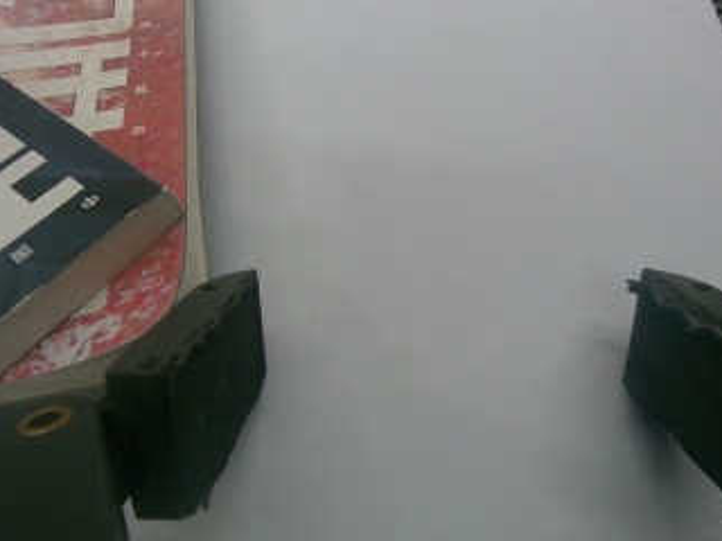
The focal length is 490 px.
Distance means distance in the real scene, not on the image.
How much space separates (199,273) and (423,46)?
0.371 feet

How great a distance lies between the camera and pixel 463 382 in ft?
0.333

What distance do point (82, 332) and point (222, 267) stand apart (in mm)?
39

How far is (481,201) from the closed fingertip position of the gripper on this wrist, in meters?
0.031

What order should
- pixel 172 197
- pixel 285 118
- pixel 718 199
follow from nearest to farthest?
pixel 172 197 < pixel 718 199 < pixel 285 118

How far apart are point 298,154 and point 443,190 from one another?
4.2 centimetres

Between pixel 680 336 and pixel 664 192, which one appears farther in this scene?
pixel 664 192

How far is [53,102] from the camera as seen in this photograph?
11.9cm

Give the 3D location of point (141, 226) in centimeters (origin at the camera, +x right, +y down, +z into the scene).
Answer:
(-3.8, -0.8, 9.0)

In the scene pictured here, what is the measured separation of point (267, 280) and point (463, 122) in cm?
7.2

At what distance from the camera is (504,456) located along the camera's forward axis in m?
0.093

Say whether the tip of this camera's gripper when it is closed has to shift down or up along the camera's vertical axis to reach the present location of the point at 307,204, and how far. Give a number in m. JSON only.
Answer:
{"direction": "up", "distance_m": 0.024}

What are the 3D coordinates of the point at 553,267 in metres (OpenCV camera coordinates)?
(0.046, -0.001, 0.114)

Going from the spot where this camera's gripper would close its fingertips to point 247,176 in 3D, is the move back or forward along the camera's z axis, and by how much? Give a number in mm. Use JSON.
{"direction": "forward", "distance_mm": 24}

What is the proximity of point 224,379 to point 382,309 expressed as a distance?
45 millimetres

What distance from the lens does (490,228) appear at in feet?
0.395

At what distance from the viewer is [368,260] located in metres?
0.119

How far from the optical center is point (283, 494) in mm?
93

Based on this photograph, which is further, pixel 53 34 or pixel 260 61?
pixel 260 61

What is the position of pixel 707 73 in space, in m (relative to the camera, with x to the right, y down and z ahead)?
(0.109, -0.062, 0.144)

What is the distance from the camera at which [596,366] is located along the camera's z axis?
101mm

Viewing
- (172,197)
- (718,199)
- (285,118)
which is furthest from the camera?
(285,118)

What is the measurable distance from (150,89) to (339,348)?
76 mm

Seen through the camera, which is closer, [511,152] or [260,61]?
[511,152]

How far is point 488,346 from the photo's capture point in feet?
0.345

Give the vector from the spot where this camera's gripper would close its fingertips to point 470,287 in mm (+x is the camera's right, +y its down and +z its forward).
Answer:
(7, -2, 1)

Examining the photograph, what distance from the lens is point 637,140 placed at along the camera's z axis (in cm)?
13.2
